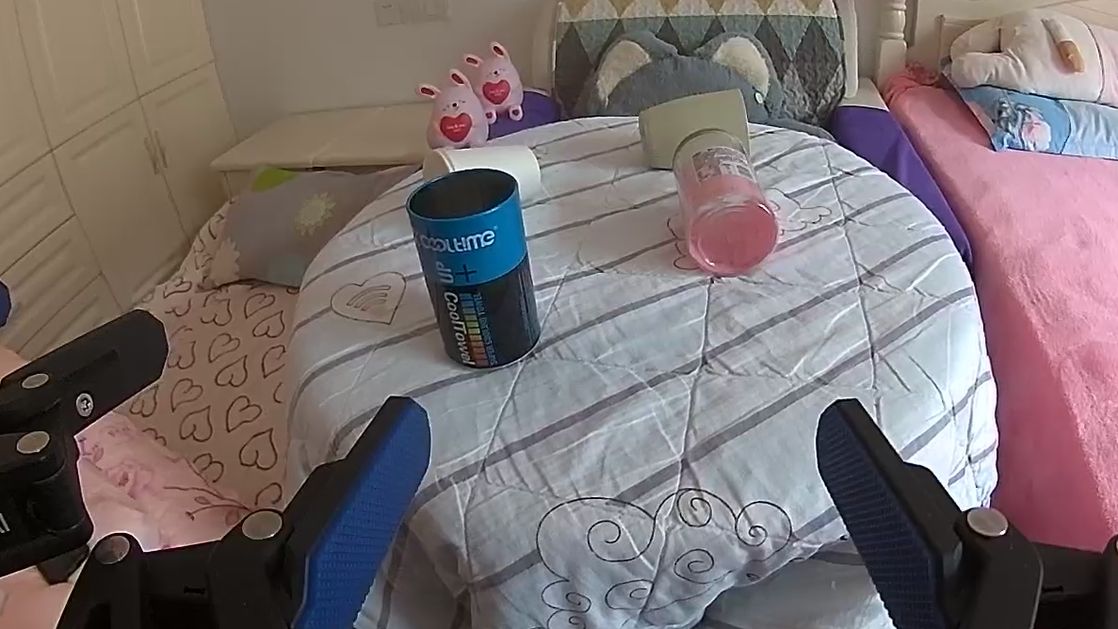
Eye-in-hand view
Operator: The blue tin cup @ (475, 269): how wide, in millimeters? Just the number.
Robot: 60
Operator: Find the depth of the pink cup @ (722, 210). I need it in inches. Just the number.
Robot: 15.7
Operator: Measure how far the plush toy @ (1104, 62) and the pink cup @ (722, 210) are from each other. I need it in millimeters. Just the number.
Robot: 1244
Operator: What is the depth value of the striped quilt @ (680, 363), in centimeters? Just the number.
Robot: 34.8
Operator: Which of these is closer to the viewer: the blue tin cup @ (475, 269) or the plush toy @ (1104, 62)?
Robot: blue tin cup
